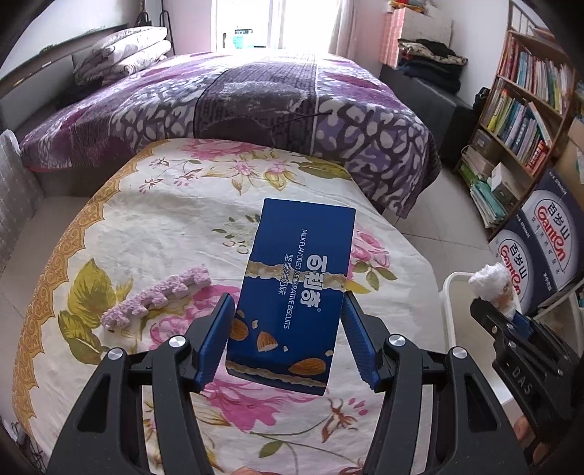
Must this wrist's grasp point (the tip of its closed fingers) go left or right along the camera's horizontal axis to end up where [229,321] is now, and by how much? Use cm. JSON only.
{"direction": "left", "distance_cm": 2.7}

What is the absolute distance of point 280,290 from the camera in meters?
0.11

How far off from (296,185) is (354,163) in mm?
181

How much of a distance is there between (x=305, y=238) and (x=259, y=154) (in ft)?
1.07

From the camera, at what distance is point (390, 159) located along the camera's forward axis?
41.5cm

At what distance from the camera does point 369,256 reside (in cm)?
27.9

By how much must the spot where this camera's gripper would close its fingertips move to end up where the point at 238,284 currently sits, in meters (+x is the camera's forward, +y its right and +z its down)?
(0.112, -0.054, 0.012)

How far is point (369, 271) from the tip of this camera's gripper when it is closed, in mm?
169

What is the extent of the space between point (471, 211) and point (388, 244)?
88.5cm

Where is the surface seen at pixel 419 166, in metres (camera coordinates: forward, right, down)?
(0.423, 0.297, -0.171)

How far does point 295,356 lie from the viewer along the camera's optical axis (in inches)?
3.74

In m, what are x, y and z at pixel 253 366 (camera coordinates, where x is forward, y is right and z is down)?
(0.096, -0.016, 0.060)

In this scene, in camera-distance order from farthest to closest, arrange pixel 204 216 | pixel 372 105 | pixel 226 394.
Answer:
pixel 372 105 → pixel 204 216 → pixel 226 394

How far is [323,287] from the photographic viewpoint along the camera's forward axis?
10.8 centimetres

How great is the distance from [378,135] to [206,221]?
1.228 feet

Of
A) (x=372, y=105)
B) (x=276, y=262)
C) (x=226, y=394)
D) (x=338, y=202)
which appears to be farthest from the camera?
(x=372, y=105)

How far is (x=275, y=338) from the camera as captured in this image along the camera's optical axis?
0.326ft

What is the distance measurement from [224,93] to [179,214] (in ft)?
1.01

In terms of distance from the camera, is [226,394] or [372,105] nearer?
[226,394]

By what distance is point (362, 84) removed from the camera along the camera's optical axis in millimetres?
523

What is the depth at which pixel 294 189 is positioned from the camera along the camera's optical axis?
33.4 centimetres

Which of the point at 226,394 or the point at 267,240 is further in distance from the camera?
the point at 226,394

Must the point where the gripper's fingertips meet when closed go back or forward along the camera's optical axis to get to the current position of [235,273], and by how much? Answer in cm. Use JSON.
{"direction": "forward", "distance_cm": 12.0}

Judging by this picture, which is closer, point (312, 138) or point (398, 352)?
point (398, 352)

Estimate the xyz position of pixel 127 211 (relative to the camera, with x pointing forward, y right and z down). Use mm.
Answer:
(292, -255, -49)

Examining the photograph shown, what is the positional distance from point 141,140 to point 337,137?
1.571 feet

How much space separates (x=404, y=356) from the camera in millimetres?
62
